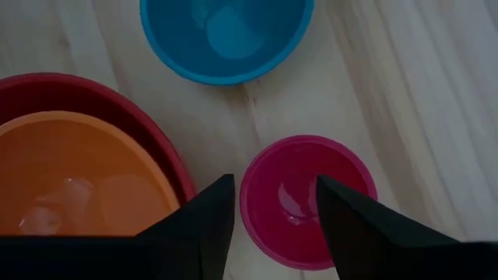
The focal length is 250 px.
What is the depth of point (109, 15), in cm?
29.3
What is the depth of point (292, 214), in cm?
25.8
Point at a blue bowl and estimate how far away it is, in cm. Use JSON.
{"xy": [222, 40], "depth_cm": 26.8}
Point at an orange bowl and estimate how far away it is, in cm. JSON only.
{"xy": [85, 183], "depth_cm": 25.5}
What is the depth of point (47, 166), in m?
0.240
